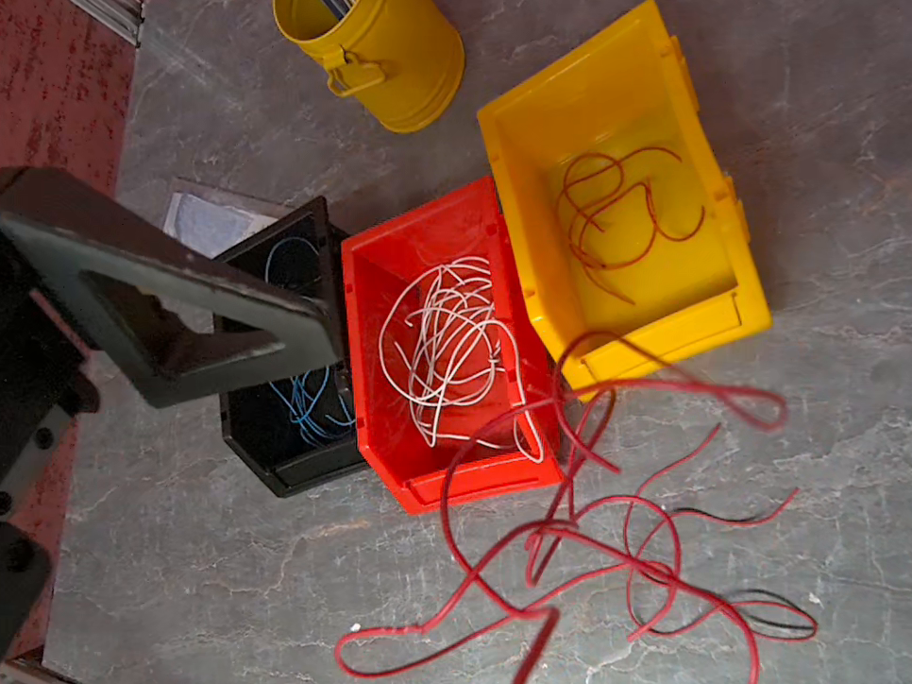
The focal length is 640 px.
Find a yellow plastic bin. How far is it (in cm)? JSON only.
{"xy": [610, 103], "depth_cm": 41.7}
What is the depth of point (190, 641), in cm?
57.8
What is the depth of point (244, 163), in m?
0.625
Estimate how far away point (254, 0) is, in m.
0.649
